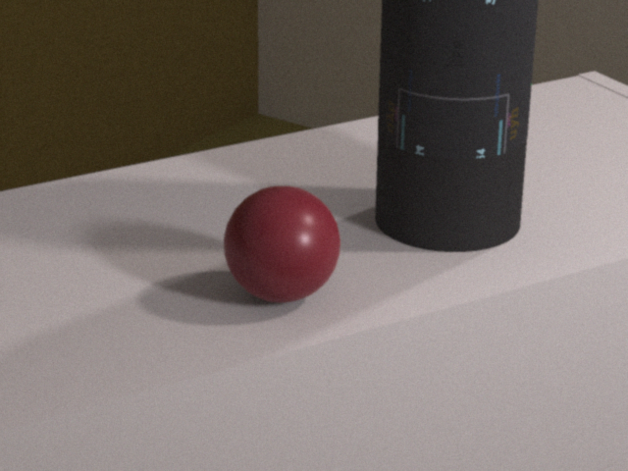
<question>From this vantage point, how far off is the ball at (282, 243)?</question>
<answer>533 millimeters</answer>
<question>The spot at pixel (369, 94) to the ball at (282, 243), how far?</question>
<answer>3679 millimeters</answer>
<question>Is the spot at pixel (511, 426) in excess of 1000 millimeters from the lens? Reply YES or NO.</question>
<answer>NO</answer>
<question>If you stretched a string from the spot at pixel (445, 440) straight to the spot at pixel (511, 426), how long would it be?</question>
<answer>32 millimeters</answer>
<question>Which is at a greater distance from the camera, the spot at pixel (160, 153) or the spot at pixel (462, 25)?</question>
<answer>The spot at pixel (160, 153)</answer>
